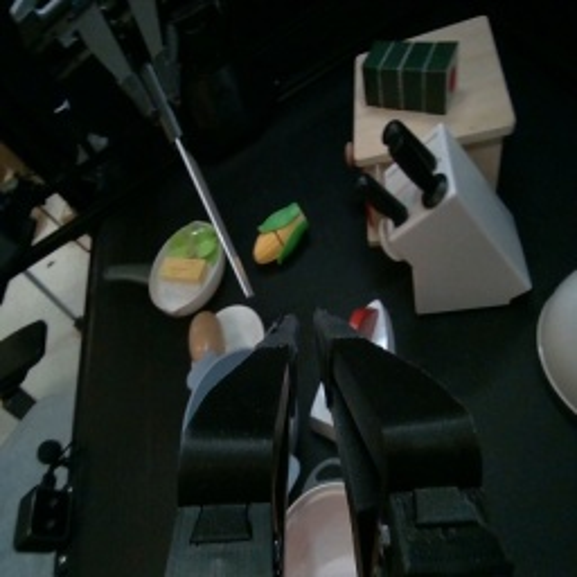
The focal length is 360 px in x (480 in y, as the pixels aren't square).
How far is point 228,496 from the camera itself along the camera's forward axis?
0.070 m

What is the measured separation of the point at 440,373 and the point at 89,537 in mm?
408

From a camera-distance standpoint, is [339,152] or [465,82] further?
[339,152]

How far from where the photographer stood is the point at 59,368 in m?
1.722

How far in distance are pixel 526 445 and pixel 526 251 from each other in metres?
0.164

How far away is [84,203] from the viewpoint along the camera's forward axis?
2.487 ft

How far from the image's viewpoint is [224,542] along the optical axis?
6.7 cm

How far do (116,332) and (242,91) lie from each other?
0.354m

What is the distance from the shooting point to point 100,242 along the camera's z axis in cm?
66.9

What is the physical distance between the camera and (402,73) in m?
0.335

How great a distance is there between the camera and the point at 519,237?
0.389 metres

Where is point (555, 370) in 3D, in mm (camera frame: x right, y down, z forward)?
(228, 54, 302)

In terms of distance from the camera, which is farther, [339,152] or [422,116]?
[339,152]

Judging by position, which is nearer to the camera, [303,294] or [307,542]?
[307,542]

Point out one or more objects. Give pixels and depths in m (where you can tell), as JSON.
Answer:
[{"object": "white knife block", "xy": [440, 226], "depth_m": 0.292}, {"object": "cleaver", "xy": [194, 181]}]

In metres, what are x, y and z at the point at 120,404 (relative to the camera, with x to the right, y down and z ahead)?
(-0.227, 0.117, 0.470)

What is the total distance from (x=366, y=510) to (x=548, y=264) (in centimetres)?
36.7

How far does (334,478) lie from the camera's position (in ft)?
0.953
